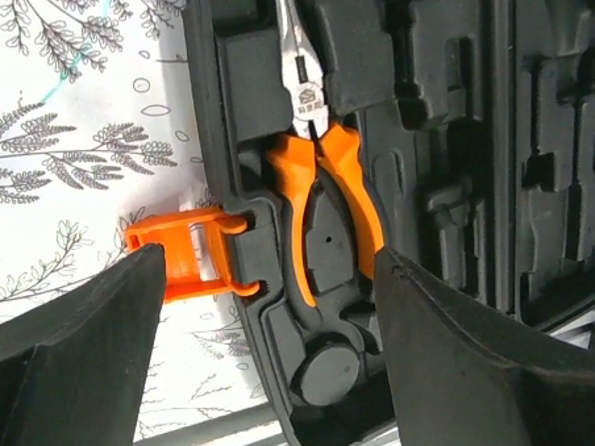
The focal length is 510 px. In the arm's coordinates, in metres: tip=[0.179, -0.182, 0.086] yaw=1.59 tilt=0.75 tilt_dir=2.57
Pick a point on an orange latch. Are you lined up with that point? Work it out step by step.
Orange latch: at (169, 230)
Where the gripper would land, going straight down: (184, 190)
Gap right in the picture ~ -0.009 m
Gap up in the picture ~ -0.014 m
Picture right, in the arm's axes = (cos(yaw), sin(yaw)) = (cos(1.59), sin(1.59)) = (-0.019, 1.000)
Picture up, in the arm's axes = (-sin(yaw), cos(yaw)) = (-1.000, -0.019)
Move = gap right * picture right + gap up * picture up = -0.009 * (-0.019, 1.000) + (-0.014) * (-1.000, -0.019) = (0.014, -0.009) m
New position = tip + move = (0.179, -0.182) + (0.014, -0.009) = (0.193, -0.191) m
Distance to move = sqrt(0.014**2 + (-0.009)**2) = 0.017 m
Lined up (within 0.02 m)? 0.017 < 0.02, so yes
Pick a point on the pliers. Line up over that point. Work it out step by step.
Pliers: at (321, 141)
Where the gripper would land, going straight down: (184, 190)
Gap right in the picture ~ 0.051 m
Gap up in the picture ~ 0.020 m
Picture right, in the arm's axes = (cos(yaw), sin(yaw)) = (cos(1.59), sin(1.59)) = (-0.019, 1.000)
Picture up, in the arm's axes = (-sin(yaw), cos(yaw)) = (-1.000, -0.019)
Move = gap right * picture right + gap up * picture up = 0.051 * (-0.019, 1.000) + 0.020 * (-1.000, -0.019) = (-0.021, 0.051) m
New position = tip + move = (0.179, -0.182) + (-0.021, 0.051) = (0.158, -0.131) m
Distance to move = sqrt((-0.021)**2 + 0.051**2) = 0.055 m
Lined up to begin with (within 0.02 m)? 0.055 >= 0.02, so no
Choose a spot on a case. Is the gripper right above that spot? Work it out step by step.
Case: at (500, 40)
Where the gripper would land, going straight down: (184, 190)
Gap right in the picture ~ 0.140 m
Gap up in the picture ~ 0.062 m
Picture right, in the arm's axes = (cos(yaw), sin(yaw)) = (cos(1.59), sin(1.59)) = (-0.019, 1.000)
Picture up, in the arm's axes = (-sin(yaw), cos(yaw)) = (-1.000, -0.019)
Move = gap right * picture right + gap up * picture up = 0.140 * (-0.019, 1.000) + 0.062 * (-1.000, -0.019) = (-0.065, 0.139) m
New position = tip + move = (0.179, -0.182) + (-0.065, 0.139) = (0.114, -0.043) m
Distance to move = sqrt((-0.065)**2 + 0.139**2) = 0.153 m
Lined up (within 0.02 m)? 0.153 >= 0.02, so no
